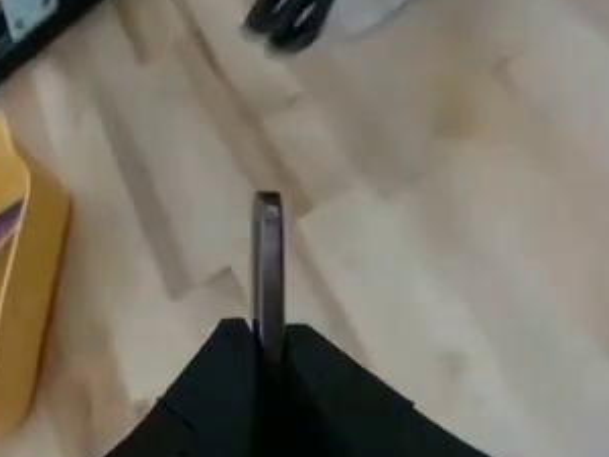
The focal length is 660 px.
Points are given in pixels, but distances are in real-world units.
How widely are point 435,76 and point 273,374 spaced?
0.323m

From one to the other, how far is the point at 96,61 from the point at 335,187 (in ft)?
0.841

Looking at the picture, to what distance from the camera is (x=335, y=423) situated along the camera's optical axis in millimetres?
73

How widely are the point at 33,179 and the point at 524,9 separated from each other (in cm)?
31.1

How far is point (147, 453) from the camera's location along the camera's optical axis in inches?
2.45

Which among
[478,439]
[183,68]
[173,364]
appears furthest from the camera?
[183,68]

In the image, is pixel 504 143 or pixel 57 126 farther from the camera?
pixel 57 126

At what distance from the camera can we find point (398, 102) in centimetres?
39.3

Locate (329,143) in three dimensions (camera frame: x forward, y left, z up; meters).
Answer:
(0.401, -0.013, 0.051)

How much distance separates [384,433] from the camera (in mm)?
70

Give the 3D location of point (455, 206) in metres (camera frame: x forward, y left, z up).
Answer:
(0.355, -0.076, 0.011)

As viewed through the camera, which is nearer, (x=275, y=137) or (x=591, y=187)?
(x=591, y=187)

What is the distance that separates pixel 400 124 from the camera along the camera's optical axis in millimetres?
387

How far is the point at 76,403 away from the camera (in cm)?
39.5

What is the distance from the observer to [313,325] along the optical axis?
35.8cm

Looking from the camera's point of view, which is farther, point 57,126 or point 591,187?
point 57,126

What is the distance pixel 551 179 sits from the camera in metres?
0.343

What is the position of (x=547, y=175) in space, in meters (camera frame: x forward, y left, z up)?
(0.344, -0.117, 0.026)

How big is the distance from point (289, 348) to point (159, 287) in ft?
1.063

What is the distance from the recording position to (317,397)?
79 mm

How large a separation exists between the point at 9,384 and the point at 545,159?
0.325 m

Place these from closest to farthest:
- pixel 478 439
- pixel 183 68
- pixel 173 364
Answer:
pixel 478 439
pixel 173 364
pixel 183 68

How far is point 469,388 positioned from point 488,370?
0.012 m
